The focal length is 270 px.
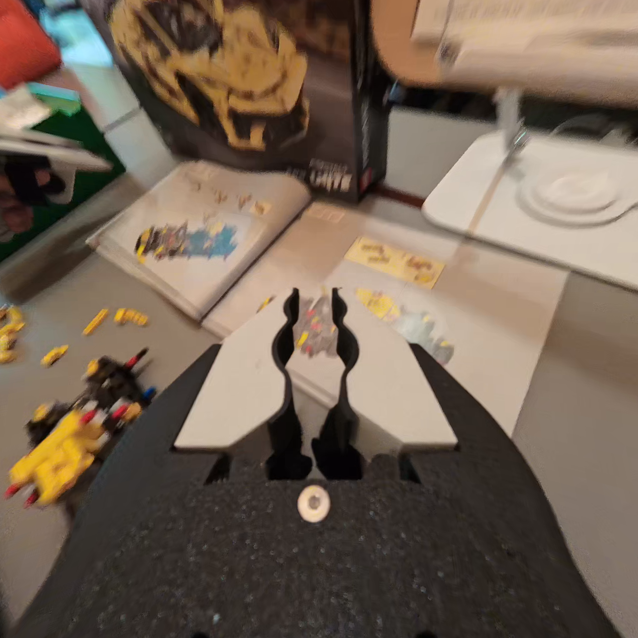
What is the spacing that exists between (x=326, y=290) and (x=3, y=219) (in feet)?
1.247

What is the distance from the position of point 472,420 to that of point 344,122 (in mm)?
267

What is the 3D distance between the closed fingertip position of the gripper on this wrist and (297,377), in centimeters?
9.0

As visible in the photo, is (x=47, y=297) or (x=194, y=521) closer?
(x=194, y=521)

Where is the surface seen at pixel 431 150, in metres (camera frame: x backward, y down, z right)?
(-0.333, -0.210, 0.140)

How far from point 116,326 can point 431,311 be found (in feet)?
1.035

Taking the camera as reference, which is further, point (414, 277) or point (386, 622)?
point (414, 277)

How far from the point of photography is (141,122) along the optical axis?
558 millimetres

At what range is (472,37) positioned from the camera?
0.510 ft

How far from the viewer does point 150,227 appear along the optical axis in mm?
359

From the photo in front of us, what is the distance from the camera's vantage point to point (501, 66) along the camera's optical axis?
0.478 feet

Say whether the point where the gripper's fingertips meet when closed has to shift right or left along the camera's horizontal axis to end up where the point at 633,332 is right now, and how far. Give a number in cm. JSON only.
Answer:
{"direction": "right", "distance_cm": 22.1}

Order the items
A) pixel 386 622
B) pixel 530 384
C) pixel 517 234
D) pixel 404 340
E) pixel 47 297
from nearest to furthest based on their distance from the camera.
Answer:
pixel 386 622, pixel 404 340, pixel 530 384, pixel 517 234, pixel 47 297

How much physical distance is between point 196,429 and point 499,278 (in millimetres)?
250

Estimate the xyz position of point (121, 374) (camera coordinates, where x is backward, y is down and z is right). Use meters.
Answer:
(-0.228, 0.047, -0.168)

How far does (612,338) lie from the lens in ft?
0.617

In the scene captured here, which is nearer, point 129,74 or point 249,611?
point 249,611

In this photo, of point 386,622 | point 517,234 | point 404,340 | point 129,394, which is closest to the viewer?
point 386,622

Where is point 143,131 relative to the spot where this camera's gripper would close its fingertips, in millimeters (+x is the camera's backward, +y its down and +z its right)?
(-381, -359, -350)

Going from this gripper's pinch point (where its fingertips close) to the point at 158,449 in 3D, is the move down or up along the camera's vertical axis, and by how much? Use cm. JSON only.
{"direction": "down", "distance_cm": 4.6}

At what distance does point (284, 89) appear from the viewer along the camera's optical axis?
250 mm

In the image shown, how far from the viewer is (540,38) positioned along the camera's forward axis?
140 millimetres

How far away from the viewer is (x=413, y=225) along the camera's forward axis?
27.8 cm

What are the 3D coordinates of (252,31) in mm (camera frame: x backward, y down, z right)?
(-227, -244, -56)

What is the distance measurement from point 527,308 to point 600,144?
8.89 inches

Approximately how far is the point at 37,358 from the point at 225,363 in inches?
13.06

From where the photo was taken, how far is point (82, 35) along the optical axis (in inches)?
129.78
